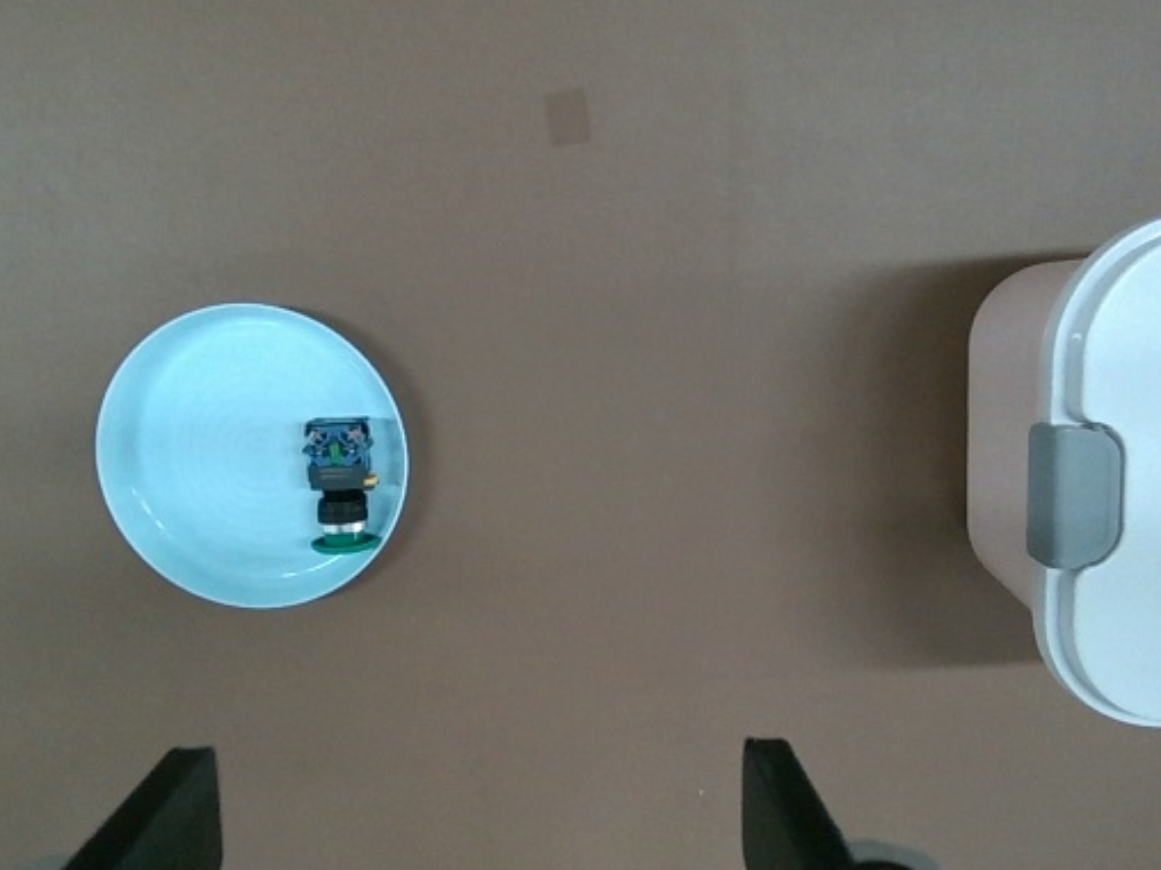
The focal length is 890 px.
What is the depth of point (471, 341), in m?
0.522
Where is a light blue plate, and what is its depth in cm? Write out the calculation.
Position in the image: (206, 412)
Edges: (97, 455), (405, 455)
Span in pixels = 405 − 97 = 308 px
Physical span ≈ 18.2 cm
Distance from the camera = focal length × physical span ÷ span in pixels = 890 × 18.2 ÷ 308 = 52.6 cm
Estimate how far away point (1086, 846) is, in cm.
57.9
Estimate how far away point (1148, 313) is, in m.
0.365
